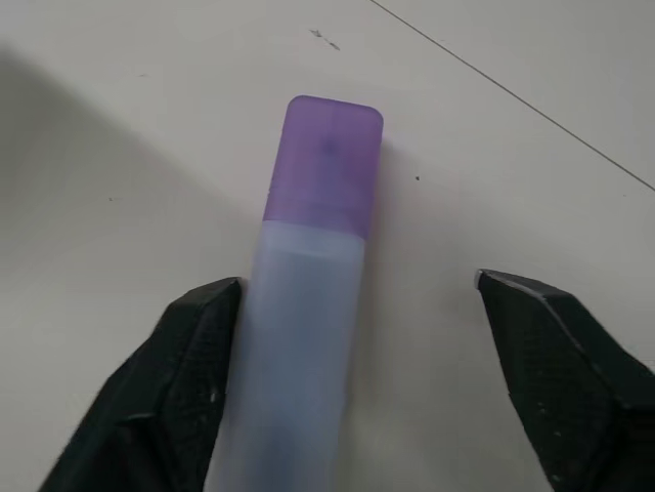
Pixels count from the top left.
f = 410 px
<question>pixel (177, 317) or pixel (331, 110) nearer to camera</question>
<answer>Pixel (177, 317).</answer>
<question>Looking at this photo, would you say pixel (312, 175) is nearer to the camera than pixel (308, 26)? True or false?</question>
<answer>True.</answer>
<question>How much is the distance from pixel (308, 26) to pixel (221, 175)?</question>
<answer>~6.2cm.</answer>
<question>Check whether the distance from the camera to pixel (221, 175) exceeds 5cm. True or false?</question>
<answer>True.</answer>
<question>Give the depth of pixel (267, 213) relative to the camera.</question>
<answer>~9.4cm.</answer>
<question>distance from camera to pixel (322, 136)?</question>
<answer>~9.6cm.</answer>
